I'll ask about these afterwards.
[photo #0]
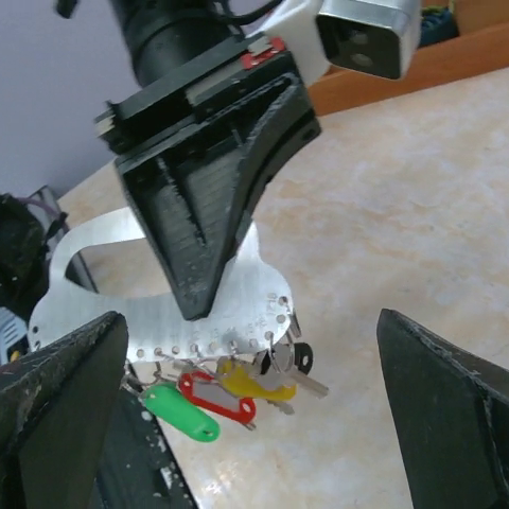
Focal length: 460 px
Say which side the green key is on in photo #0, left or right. Left.
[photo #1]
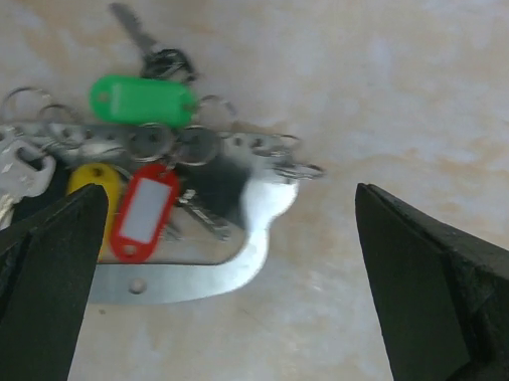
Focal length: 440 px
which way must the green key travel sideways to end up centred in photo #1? Right.
